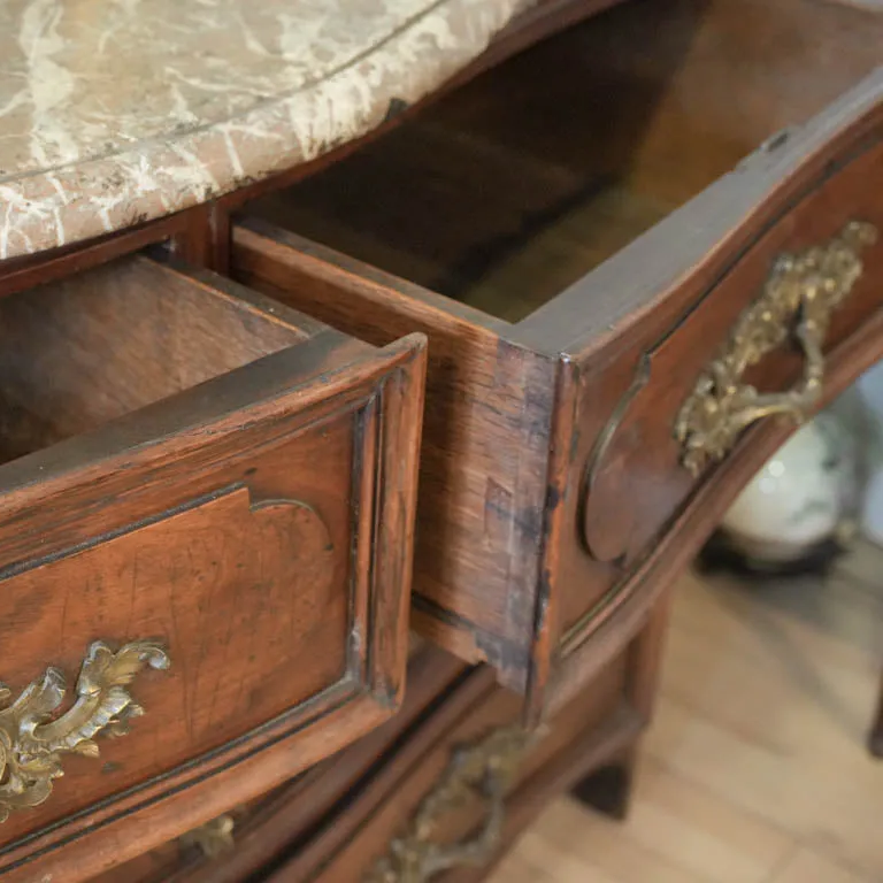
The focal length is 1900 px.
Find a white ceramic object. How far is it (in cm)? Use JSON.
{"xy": [798, 494], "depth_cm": 261.2}
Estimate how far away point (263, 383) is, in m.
1.51
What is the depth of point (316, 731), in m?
1.64
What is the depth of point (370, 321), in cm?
164.3
